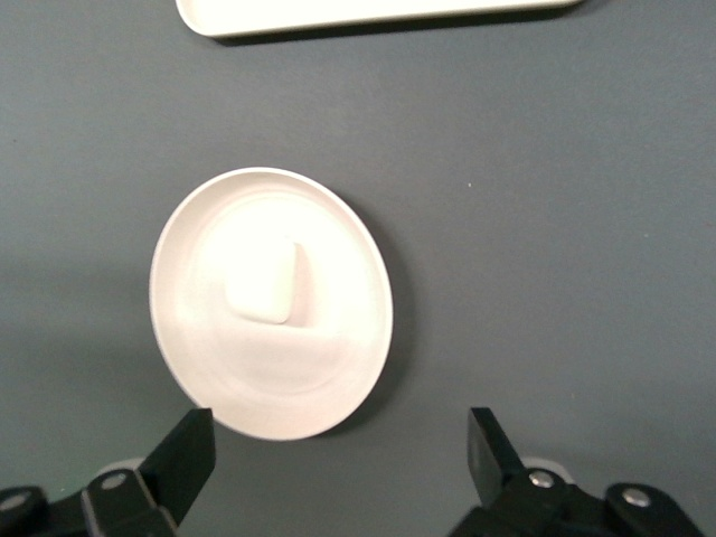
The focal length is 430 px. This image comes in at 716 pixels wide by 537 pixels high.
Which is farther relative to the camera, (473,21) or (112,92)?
(112,92)

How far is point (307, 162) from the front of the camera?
1.042ft

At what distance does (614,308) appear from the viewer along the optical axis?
26.5 cm

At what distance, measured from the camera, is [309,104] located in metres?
0.312

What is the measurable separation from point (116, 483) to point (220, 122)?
0.289 m

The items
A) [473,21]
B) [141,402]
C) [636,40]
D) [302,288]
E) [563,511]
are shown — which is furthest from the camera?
[141,402]

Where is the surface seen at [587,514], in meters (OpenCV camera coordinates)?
(0.052, 0.056, 0.099)

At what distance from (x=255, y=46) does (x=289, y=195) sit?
0.118m

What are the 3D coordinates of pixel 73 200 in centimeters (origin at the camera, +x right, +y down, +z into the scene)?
(-26.1, -6.3, 38.9)

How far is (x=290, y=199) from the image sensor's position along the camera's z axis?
0.311 meters

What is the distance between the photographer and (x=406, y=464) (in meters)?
0.316

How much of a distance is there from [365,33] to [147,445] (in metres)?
0.390

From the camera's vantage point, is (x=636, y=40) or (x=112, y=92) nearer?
(x=636, y=40)

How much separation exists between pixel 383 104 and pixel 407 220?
3.21 inches

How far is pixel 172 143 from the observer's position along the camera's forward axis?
0.351 m

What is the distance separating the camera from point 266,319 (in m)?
0.325

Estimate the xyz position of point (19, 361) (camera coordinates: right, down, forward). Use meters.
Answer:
(-0.343, 0.092, 0.431)

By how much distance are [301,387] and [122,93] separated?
0.941 feet

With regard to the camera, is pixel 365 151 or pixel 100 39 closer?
pixel 365 151

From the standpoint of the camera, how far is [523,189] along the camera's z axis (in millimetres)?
275

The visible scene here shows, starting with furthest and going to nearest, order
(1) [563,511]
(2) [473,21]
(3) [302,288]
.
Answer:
(3) [302,288] > (2) [473,21] > (1) [563,511]

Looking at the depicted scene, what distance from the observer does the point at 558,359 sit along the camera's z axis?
27.8 centimetres

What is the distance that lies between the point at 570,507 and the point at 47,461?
20.22 inches
